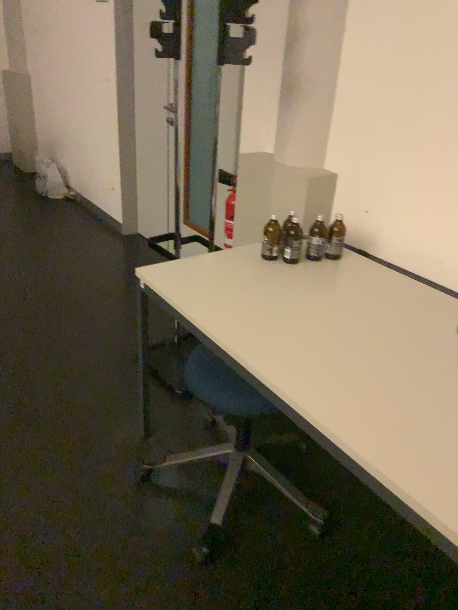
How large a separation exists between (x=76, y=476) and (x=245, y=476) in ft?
1.98

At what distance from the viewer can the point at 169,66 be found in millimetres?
3068

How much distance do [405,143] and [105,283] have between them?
6.69 feet

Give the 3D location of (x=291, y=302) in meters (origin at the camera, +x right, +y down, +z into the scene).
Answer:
(0.19, 0.01, 1.53)

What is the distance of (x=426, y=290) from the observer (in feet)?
5.57

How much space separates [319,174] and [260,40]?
675 millimetres

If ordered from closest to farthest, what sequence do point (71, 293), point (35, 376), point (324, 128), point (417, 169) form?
point (417, 169), point (324, 128), point (35, 376), point (71, 293)

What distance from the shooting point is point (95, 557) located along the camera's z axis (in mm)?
1528

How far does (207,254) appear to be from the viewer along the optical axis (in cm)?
185

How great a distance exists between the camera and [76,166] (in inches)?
172

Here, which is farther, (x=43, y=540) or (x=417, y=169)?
(x=417, y=169)

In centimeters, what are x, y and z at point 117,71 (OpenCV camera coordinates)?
(-77, -158, 352)

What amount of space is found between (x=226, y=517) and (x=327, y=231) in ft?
3.49

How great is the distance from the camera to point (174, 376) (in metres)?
2.33

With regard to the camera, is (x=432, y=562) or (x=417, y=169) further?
(x=417, y=169)

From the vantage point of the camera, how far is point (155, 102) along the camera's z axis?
11.0ft

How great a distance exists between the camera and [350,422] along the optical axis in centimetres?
106

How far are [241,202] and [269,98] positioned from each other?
48 cm

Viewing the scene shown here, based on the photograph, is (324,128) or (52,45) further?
(52,45)

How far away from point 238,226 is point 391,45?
1.01 meters

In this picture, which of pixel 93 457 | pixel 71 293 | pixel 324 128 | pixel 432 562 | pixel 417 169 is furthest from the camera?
pixel 71 293

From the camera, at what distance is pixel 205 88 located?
2.90 meters

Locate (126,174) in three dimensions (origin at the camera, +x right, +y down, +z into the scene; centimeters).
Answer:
(-77, -94, 381)
